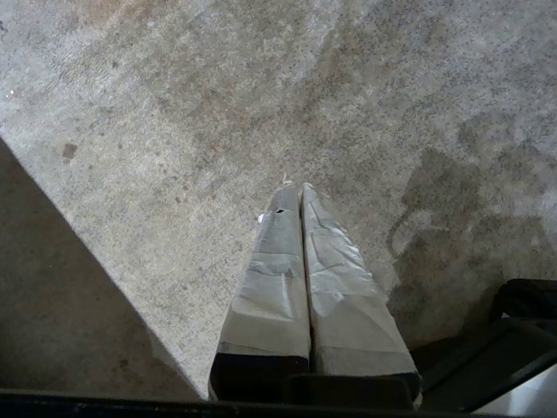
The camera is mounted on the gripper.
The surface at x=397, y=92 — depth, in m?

About 0.512 m.

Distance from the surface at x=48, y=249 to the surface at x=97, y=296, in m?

About 0.099 m.

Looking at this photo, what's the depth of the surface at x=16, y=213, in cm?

About 52.6 cm.

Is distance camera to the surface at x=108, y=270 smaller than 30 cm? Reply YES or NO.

NO.

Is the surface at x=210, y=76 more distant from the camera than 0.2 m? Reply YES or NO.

YES.

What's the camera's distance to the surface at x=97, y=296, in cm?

About 53.9 cm.

